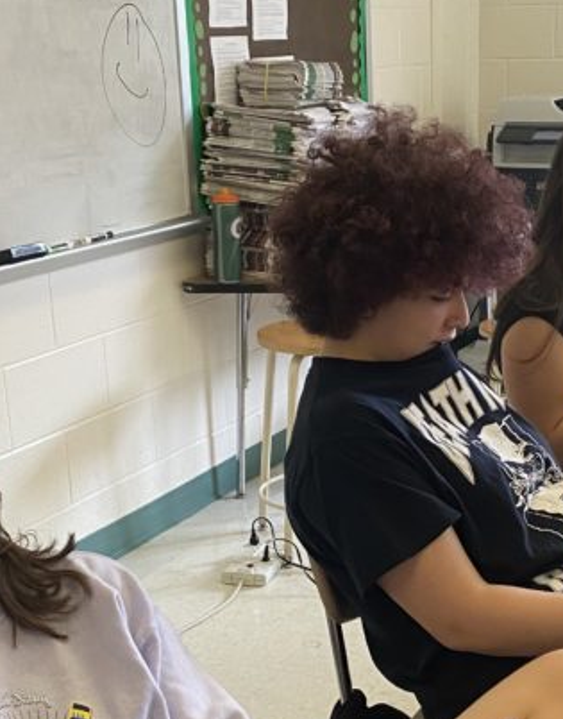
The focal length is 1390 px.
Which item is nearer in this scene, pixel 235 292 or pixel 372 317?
pixel 372 317

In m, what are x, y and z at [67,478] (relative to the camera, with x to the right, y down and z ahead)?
(-0.55, 0.30, 3.55)

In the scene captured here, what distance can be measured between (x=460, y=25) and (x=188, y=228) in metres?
2.26

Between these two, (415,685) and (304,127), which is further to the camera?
(304,127)

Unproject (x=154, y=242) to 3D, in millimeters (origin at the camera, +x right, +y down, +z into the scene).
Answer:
(-339, -309, 3805)

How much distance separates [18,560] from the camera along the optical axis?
1271 mm

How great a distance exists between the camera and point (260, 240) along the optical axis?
392 centimetres

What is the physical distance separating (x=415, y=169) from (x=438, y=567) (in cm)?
46

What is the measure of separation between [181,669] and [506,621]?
0.40 m

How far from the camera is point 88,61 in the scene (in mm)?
3493

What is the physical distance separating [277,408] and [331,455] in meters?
3.07

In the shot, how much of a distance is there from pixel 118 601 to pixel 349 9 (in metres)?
3.81

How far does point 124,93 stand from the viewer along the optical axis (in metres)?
3.65

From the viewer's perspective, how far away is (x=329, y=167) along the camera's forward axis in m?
1.67

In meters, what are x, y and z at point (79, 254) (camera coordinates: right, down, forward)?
(-0.49, -0.25, 3.47)

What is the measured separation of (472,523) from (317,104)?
8.49 feet

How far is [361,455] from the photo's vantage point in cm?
151

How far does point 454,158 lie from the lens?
1.66 meters

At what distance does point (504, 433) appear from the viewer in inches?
68.4

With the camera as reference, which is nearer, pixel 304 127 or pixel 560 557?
pixel 560 557

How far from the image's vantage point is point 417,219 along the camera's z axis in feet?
5.26
